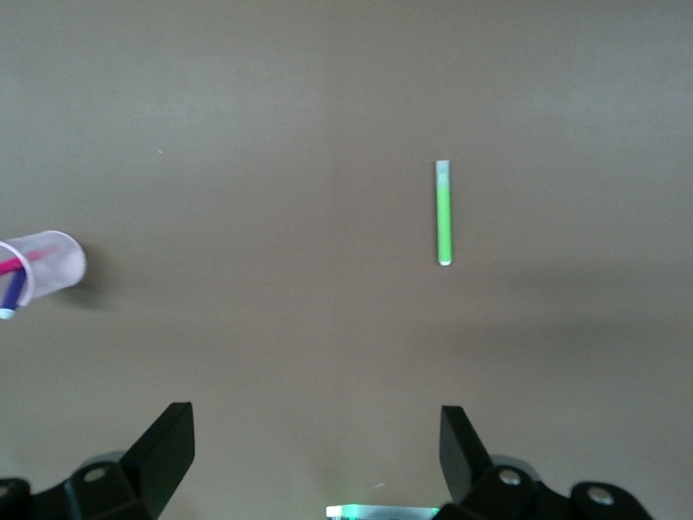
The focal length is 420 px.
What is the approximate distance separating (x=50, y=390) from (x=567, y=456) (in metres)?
0.778

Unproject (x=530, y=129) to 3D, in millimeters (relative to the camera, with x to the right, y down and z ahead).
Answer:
(220, -161, 508)

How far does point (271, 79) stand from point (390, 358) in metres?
0.397

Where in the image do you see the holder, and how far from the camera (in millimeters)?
(49, 265), 517 millimeters

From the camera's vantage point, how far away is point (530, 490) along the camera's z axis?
0.326ft

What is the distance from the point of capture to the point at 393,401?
1.963ft

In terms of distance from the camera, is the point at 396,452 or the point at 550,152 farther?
the point at 396,452

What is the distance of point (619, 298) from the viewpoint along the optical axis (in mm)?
543

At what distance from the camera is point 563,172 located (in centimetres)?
51.5

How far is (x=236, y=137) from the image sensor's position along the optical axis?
0.536 metres

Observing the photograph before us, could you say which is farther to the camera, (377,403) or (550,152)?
(377,403)

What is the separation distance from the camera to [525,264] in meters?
0.543

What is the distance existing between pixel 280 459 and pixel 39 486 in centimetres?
40.8

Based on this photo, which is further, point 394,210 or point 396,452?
point 396,452

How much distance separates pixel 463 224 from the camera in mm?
538

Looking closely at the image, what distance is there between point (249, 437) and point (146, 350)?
0.199 meters

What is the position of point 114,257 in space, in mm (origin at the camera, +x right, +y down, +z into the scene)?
(-329, -6, 583)

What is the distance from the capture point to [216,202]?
55.6 centimetres
